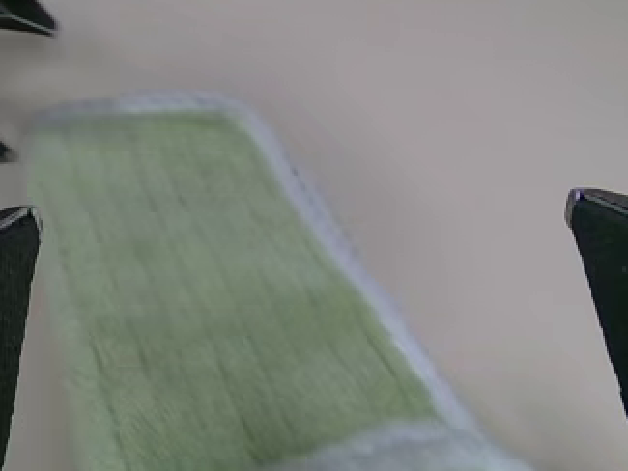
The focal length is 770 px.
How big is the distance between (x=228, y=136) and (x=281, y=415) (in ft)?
0.497

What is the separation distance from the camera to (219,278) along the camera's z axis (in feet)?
0.869

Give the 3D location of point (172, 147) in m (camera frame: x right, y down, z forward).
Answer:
(-0.060, -0.038, 0.323)

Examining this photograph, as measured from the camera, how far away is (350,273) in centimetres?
28.1

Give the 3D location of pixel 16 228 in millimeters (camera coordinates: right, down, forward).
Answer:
(-36, -1, 91)

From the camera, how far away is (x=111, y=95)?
0.344 m

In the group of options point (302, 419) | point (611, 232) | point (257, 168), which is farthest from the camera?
point (257, 168)

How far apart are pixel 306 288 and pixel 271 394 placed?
0.050m

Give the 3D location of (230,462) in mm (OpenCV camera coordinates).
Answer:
(-22, 60, 207)

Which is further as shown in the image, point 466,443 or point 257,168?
point 257,168

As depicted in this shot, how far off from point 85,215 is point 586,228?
0.214m

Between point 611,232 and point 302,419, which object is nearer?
point 611,232

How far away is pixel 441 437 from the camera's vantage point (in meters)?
0.228

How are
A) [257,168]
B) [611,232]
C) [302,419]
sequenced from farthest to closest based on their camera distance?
[257,168], [302,419], [611,232]

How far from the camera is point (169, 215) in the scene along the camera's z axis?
287mm

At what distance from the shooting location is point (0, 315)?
3.28 inches

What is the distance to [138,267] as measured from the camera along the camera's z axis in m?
0.263

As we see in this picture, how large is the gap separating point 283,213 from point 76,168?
3.35 inches

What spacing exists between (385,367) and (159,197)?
0.111 m

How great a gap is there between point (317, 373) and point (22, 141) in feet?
0.533

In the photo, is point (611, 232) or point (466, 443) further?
point (466, 443)

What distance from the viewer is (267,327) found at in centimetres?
25.1

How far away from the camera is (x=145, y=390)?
225 mm
